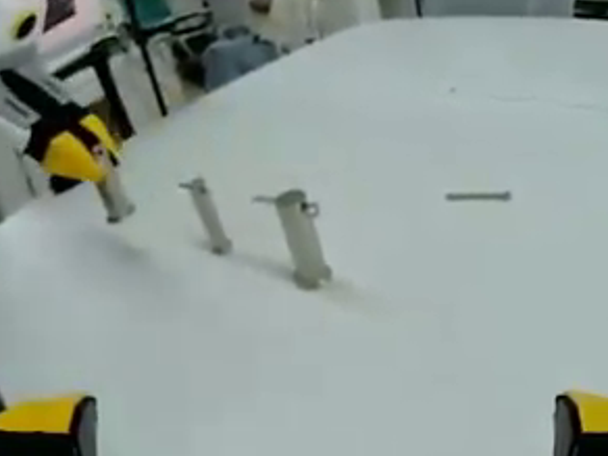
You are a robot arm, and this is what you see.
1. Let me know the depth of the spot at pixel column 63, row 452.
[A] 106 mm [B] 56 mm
B
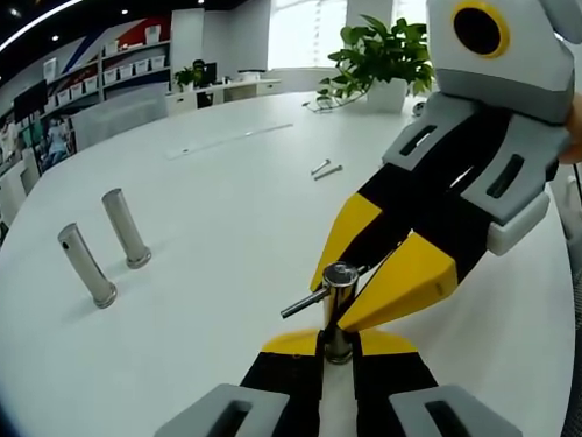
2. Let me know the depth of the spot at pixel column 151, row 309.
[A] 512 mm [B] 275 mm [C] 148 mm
C
